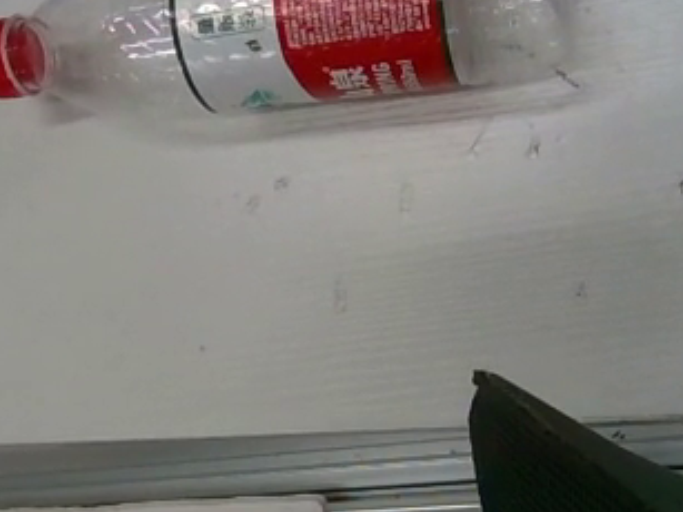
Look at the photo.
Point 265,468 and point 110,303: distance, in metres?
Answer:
0.10 m
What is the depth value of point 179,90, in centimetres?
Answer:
30 cm
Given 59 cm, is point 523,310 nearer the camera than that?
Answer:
Yep
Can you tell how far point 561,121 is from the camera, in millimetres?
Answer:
324 mm
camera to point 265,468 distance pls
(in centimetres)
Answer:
38 cm
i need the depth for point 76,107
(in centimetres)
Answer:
37 cm
